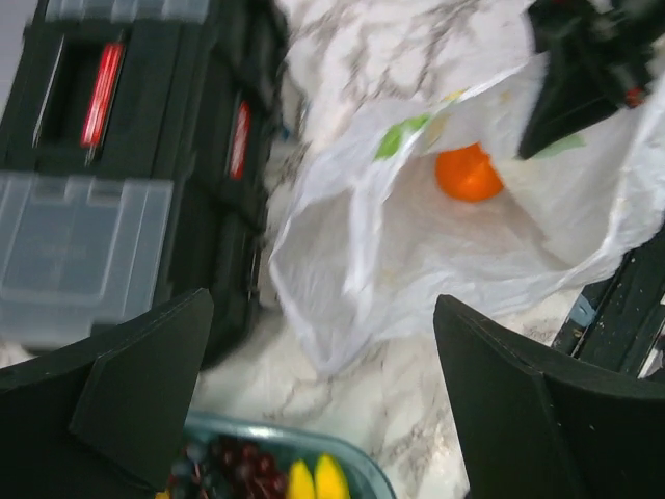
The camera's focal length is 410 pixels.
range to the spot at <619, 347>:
452mm.
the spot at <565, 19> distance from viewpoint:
270mm.
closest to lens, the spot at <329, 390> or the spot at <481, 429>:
The spot at <481, 429>.
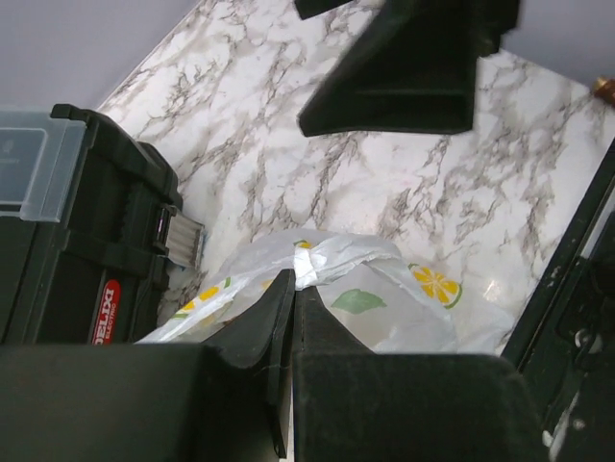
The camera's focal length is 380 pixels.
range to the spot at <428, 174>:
545mm.
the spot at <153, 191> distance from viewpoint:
431mm.
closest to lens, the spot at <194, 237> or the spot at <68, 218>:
The spot at <68, 218>.
